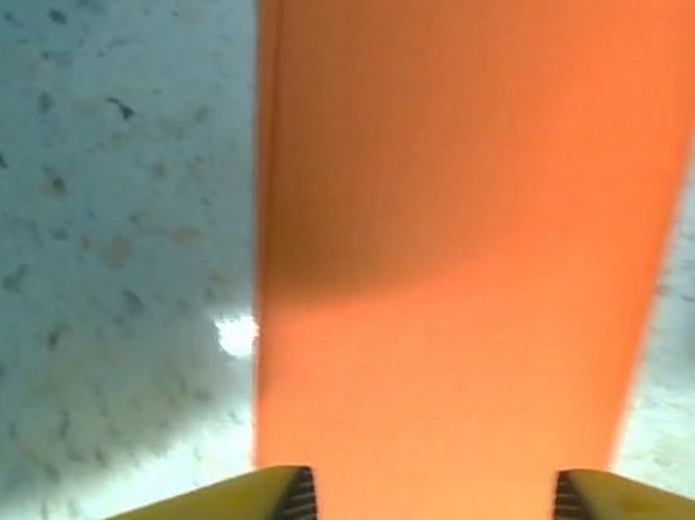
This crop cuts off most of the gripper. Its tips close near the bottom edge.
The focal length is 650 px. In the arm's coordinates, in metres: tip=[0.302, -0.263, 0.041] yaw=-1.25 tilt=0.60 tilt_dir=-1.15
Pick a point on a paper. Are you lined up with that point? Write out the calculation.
Paper: at (475, 194)
Where the gripper would land if it went straight down: (339, 395)
Gap right in the image ~ 0.029 m
Gap up in the image ~ 0.033 m
Image right, in the arm's axes = (cos(yaw), sin(yaw)) = (cos(-1.25), sin(-1.25)) = (0.315, -0.949)
Image up, in the arm's axes = (-sin(yaw), cos(yaw)) = (0.949, 0.315)
Move = gap right * image right + gap up * image up = 0.029 * (0.315, -0.949) + 0.033 * (0.949, 0.315) = (0.040, -0.017) m
New position = tip + move = (0.302, -0.263) + (0.040, -0.017) = (0.342, -0.280) m
Distance to move = sqrt(0.040**2 + (-0.017)**2) = 0.043 m
Lined up (within 0.02 m)? 0.043 >= 0.02, so no
